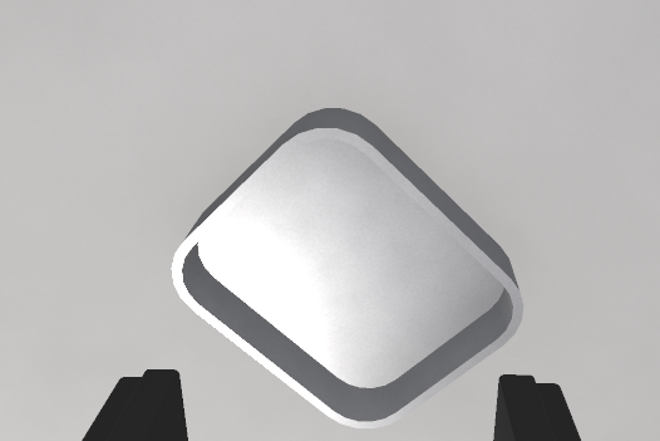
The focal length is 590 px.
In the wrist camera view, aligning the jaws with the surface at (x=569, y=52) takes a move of 61 mm right and 74 mm up.
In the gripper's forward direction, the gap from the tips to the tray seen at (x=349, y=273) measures 59 mm.
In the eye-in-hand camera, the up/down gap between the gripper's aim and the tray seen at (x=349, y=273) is 2 mm up.
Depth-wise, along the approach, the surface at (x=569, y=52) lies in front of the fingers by 58 mm.
